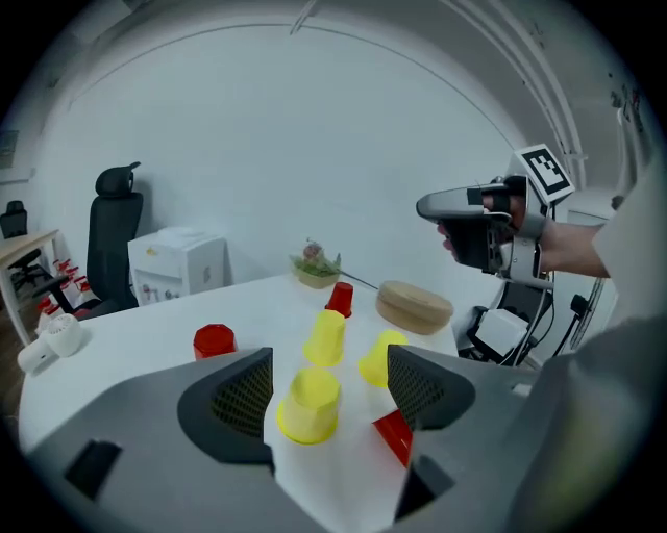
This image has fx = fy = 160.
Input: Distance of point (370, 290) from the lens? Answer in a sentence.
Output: That's 611 mm.
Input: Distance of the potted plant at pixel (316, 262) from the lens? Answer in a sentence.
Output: That's 535 mm.
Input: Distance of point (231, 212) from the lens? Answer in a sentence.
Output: That's 632 mm.
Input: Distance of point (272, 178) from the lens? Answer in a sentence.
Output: That's 621 mm.
